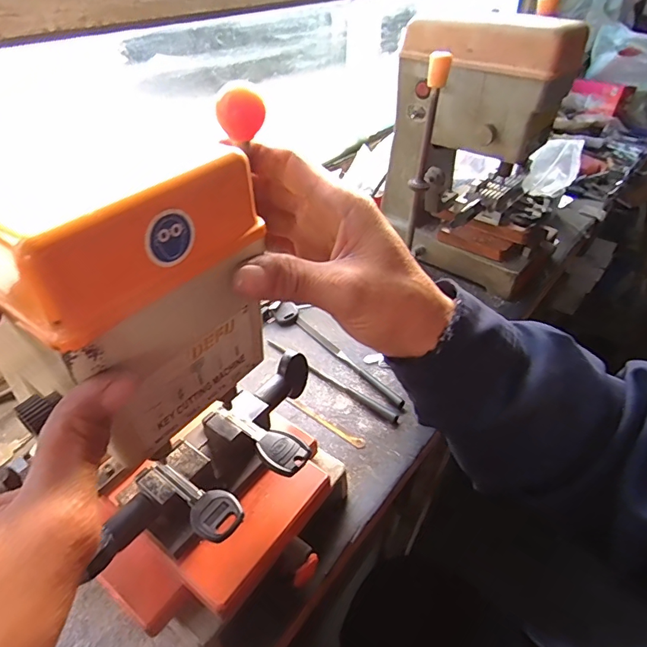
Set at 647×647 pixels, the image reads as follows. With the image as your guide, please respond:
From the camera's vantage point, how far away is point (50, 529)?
0.478ft

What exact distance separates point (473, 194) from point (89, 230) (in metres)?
0.499

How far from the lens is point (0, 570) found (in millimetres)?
135

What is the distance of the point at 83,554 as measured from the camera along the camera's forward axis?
0.497 ft

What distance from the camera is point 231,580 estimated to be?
266 mm

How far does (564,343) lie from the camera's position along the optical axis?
0.282 meters

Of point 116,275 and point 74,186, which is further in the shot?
point 74,186

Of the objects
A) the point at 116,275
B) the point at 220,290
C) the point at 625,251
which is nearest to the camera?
the point at 116,275

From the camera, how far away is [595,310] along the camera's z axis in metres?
1.316

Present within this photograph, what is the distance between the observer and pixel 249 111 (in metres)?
0.234

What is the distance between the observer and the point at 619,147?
0.752 metres

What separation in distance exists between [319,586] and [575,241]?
1.781ft

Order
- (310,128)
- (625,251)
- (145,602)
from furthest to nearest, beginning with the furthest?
1. (625,251)
2. (310,128)
3. (145,602)

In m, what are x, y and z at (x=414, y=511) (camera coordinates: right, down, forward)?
(0.153, 0.316, 0.772)

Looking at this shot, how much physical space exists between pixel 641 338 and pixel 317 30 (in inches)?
49.67

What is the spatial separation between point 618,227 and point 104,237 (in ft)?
3.919

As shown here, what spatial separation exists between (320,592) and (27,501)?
258mm

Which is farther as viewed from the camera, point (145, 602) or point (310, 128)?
point (310, 128)

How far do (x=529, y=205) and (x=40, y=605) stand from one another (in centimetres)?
58.9

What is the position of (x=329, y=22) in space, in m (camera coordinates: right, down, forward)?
(0.008, -0.400, 0.611)

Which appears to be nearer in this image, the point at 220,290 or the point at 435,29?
the point at 220,290

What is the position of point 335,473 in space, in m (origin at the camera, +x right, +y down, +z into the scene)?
(0.009, 0.118, 0.363)

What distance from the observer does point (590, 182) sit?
27.75 inches
